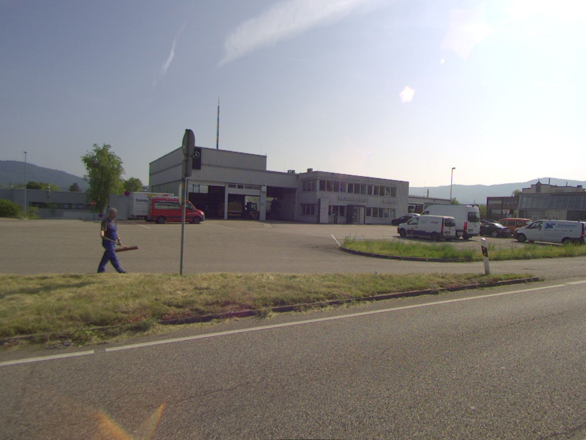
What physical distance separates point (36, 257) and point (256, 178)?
3750 cm

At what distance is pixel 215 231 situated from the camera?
24217 millimetres

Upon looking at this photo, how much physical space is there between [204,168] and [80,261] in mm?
34658

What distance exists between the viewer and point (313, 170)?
47.4 metres

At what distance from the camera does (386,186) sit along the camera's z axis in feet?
184

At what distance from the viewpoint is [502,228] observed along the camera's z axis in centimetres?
3256

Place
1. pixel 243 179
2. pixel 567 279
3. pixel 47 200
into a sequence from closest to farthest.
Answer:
pixel 567 279
pixel 243 179
pixel 47 200

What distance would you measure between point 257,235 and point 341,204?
94.1 ft

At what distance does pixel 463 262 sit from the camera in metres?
13.9

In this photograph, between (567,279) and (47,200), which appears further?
(47,200)

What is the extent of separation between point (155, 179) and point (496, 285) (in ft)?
180

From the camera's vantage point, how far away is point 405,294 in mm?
7456

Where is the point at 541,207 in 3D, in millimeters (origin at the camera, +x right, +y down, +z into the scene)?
(45756, -2230, 64342)

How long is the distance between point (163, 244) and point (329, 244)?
8.03 metres

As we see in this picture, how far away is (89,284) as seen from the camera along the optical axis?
246 inches

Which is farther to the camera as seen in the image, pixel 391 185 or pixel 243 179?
pixel 391 185

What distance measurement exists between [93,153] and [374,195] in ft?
196

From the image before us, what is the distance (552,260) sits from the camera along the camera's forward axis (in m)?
15.3

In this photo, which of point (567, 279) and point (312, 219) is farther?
point (312, 219)

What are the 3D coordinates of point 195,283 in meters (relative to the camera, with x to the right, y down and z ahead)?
(-1.74, 1.09, 6.57)

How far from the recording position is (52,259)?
10.9 meters

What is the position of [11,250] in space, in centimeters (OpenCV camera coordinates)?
(-913, 97, 1218)

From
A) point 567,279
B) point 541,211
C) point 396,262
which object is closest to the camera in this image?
point 567,279
